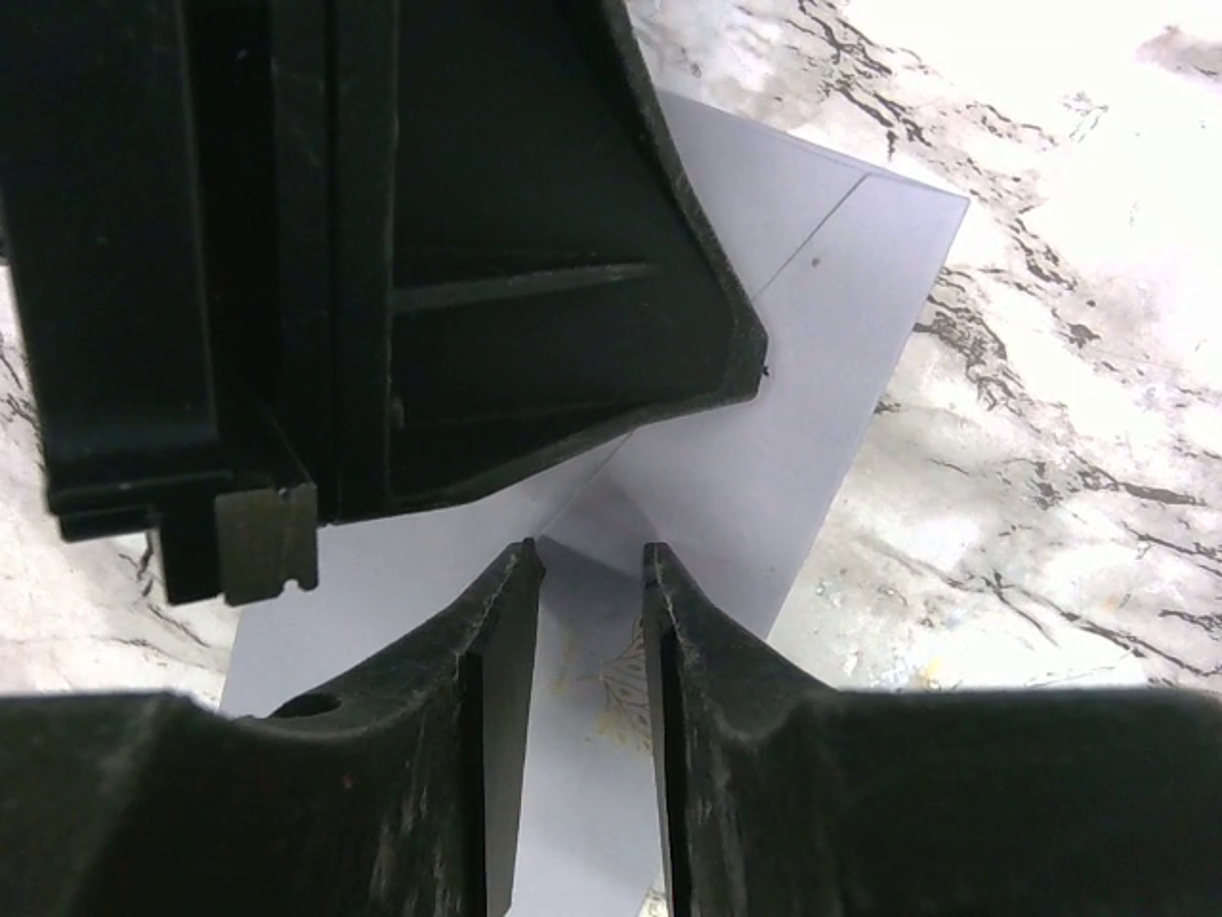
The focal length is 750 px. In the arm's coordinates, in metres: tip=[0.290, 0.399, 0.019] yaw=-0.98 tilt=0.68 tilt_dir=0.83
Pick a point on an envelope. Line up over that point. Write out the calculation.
Envelope: pixel (837, 243)
Going straight down, the gripper lands at: (593, 553)
Gap right in the picture ≈ 0.046 m
Gap up in the picture ≈ 0.060 m
Picture right, in the arm's axes = (cos(yaw), sin(yaw)) = (cos(-0.98), sin(-0.98)) = (0.557, -0.830)
Picture up, in the arm's axes = (-sin(yaw), cos(yaw)) = (0.830, 0.557)
Move = gap right × picture right + gap up × picture up = 0.046 × (0.557, -0.830) + 0.060 × (0.830, 0.557) = (0.075, -0.005) m
Target = tip + move = (0.290, 0.399) + (0.075, -0.005) = (0.365, 0.394) m
Distance to move = √(0.075² + (-0.005)²) = 0.075 m
Lined up already (within 0.02 m)? 0.075 ≥ 0.02, so no
